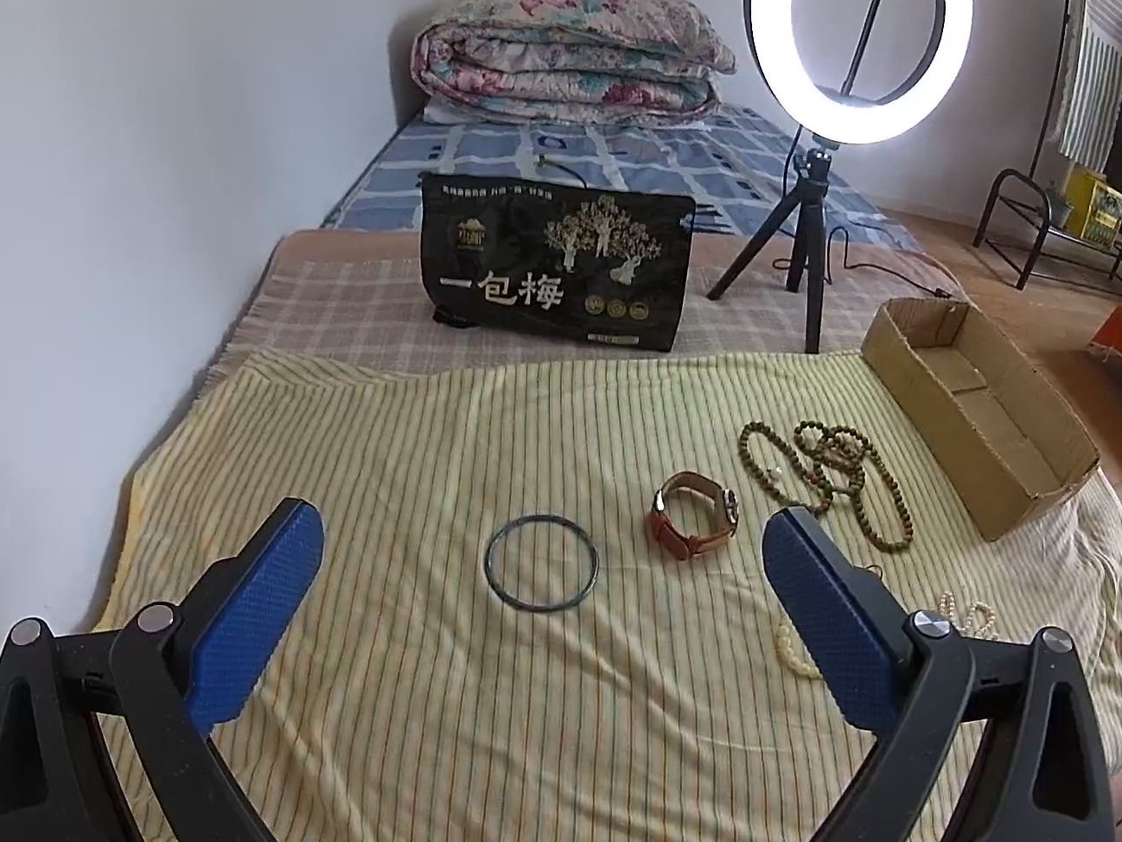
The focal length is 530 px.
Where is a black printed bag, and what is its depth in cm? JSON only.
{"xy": [557, 264], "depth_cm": 45.9}
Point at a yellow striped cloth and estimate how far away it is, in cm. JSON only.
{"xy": [449, 718], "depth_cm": 23.3}
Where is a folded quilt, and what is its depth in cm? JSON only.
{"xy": [570, 56], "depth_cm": 105.5}
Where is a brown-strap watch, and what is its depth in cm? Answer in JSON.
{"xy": [693, 521], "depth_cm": 34.0}
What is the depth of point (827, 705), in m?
0.228
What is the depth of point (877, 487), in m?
0.350
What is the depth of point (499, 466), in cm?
37.3
